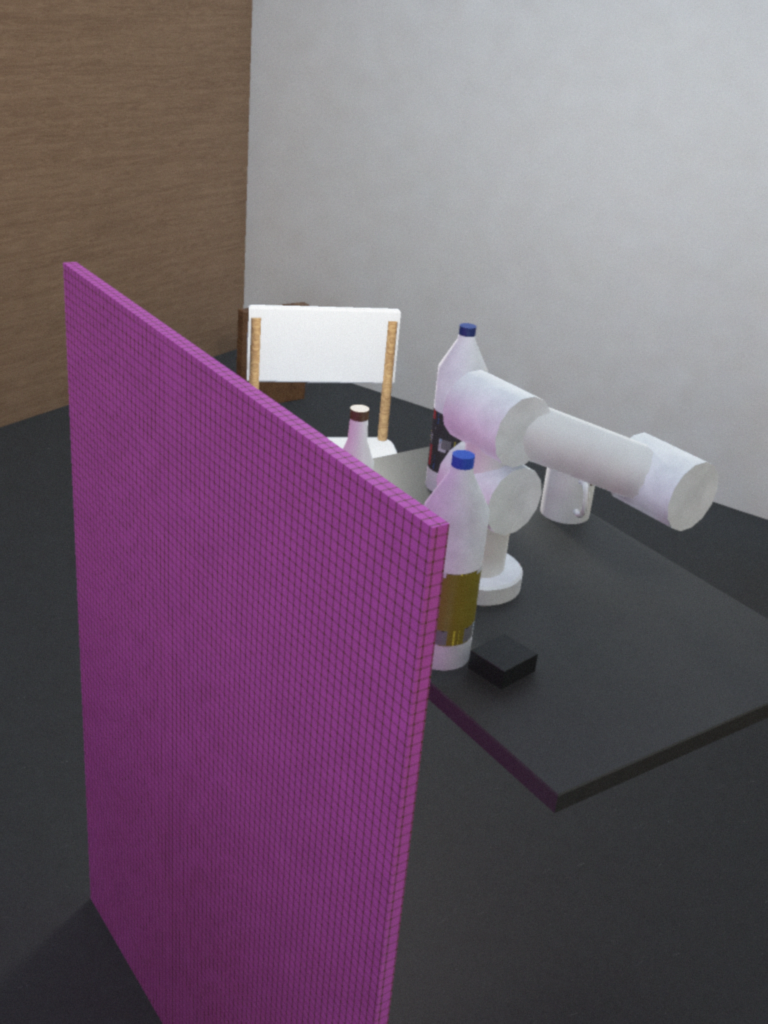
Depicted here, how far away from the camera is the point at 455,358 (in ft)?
6.571

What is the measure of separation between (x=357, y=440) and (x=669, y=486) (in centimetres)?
50.0

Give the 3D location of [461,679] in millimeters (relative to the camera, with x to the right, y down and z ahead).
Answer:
(107, 232, 1583)

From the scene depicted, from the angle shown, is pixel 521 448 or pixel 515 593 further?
pixel 515 593

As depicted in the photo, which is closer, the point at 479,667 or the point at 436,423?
the point at 479,667

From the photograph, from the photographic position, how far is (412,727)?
3.788 feet

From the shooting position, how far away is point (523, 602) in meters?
1.783

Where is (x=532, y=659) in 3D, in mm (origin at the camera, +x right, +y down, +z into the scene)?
(207, 206, 1596)

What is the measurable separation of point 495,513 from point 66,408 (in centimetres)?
321.1

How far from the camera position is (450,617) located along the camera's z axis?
1.560 m

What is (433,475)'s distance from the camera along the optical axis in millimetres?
2100

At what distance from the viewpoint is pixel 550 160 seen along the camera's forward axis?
418.3 centimetres

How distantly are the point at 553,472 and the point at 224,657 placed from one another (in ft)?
2.516

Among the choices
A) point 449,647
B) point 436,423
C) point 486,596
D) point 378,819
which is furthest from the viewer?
point 436,423

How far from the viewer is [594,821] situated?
2.636 metres

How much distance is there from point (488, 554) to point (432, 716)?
1275 mm

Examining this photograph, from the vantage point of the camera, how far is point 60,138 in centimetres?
412.4
